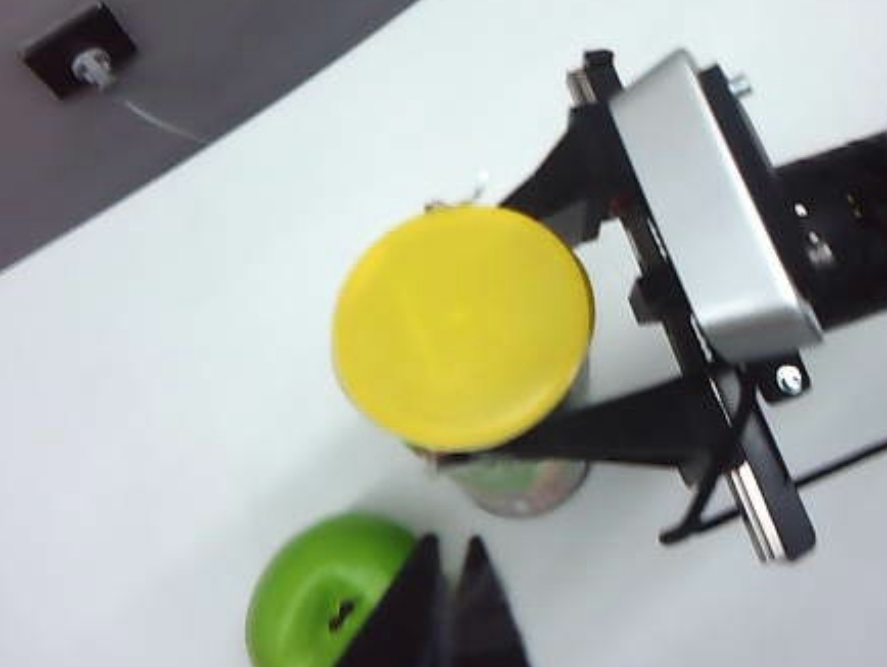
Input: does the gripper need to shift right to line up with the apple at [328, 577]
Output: no
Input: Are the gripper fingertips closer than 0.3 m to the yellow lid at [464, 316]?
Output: yes
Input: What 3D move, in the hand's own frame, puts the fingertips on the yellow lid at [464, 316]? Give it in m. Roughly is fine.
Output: left: 0.01 m / down: 0.07 m / forward: 0.15 m
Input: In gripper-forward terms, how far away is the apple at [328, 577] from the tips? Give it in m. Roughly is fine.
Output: 0.18 m
